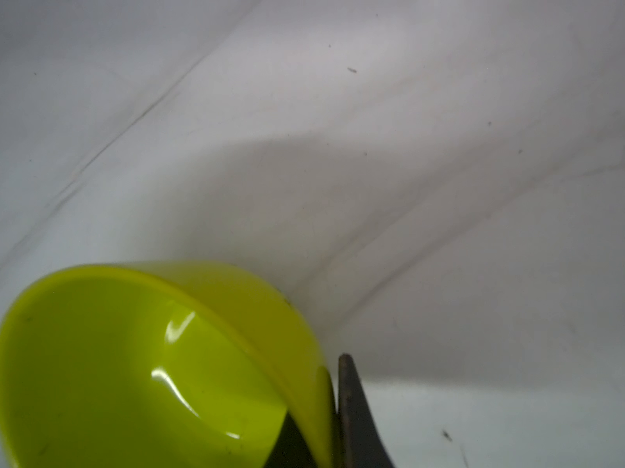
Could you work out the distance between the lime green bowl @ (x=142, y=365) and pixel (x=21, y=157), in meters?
0.119m
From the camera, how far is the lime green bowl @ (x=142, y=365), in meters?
0.111m
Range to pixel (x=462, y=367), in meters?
0.106m
